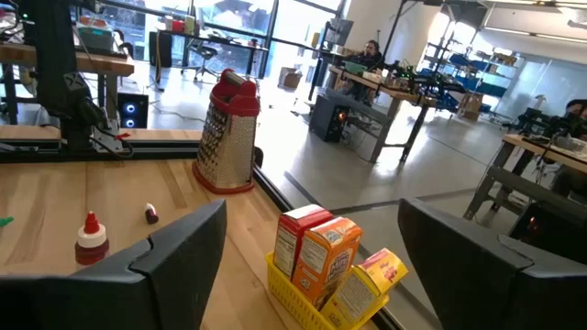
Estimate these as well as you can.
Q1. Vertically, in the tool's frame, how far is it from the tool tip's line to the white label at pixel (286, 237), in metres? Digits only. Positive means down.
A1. 0.184

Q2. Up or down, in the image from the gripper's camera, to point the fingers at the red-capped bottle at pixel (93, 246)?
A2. down

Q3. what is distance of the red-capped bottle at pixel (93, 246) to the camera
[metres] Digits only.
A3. 0.337

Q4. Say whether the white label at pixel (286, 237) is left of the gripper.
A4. yes

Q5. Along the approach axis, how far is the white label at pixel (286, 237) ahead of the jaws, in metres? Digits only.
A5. 0.249

